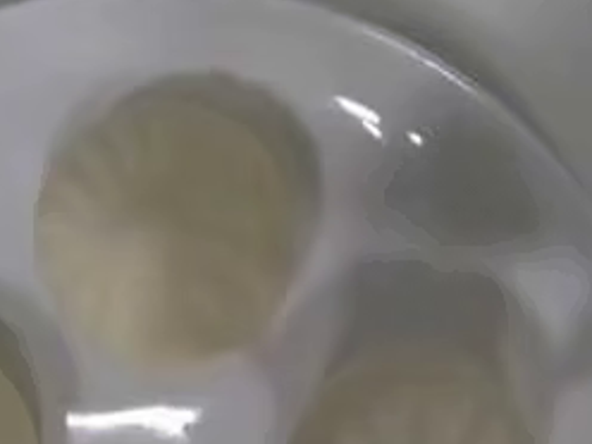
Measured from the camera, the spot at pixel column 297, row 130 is 0.26 meters away.
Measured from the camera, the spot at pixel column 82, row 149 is 0.26 meters away.
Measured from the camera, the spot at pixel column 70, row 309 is 0.26 meters away.
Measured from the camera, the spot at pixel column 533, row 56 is 0.27 meters away.
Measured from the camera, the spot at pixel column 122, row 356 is 0.26 meters away.
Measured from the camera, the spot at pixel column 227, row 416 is 0.26 meters away.
